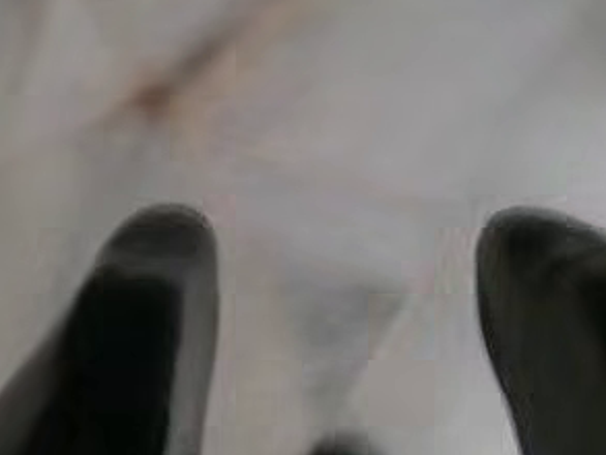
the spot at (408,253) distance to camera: 25.2 inches
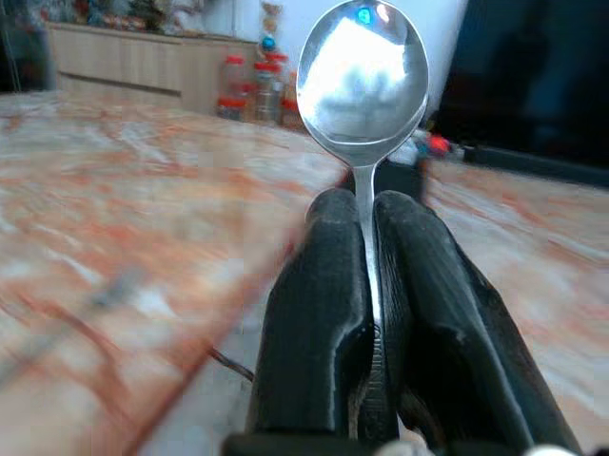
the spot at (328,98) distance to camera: 4.7 inches
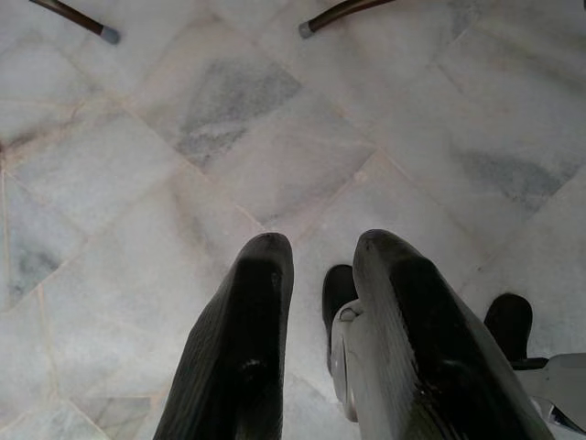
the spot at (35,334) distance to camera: 26.7 inches
